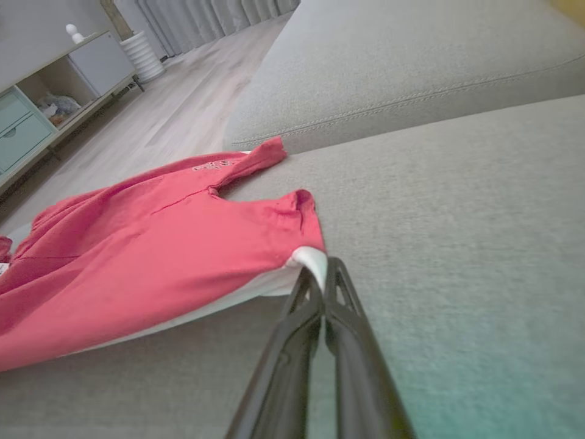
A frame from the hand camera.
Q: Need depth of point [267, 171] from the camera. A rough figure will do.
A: Roughly 0.30 m
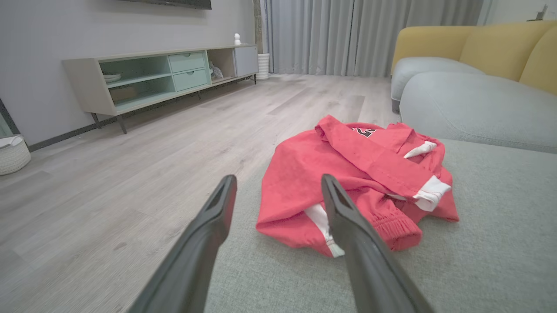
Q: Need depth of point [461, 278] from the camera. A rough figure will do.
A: Roughly 0.17 m
